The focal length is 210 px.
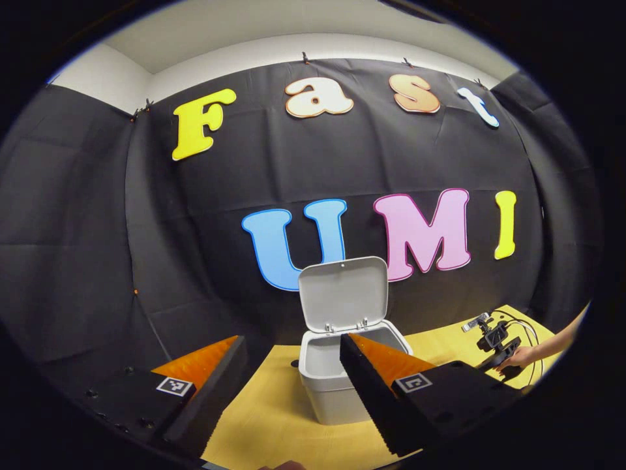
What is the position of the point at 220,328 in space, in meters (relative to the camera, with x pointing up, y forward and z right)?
(-0.428, 0.700, -0.364)

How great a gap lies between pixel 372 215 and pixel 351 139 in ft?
0.938

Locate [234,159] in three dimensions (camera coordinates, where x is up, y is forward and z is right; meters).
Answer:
(0.293, 0.629, -0.259)

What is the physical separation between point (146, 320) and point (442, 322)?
3.918 ft

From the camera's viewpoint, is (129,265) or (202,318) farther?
(202,318)

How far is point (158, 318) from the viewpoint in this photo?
58.9 centimetres

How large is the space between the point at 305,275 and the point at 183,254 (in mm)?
516

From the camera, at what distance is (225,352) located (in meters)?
0.105

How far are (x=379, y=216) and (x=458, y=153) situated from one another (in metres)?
0.433

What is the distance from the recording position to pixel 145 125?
56.8 centimetres

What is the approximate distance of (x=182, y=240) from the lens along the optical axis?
2.137 ft

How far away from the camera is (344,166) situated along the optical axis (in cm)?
61.7

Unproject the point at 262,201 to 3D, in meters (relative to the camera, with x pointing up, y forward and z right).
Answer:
(0.122, 0.639, -0.158)

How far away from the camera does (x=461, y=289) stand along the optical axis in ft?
2.096

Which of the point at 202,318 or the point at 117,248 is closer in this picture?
the point at 117,248

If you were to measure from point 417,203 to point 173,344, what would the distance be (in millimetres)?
1096

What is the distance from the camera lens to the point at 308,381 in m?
0.304

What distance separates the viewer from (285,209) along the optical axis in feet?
2.092

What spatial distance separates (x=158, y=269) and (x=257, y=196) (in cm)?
48.2

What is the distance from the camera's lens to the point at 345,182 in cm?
62.1
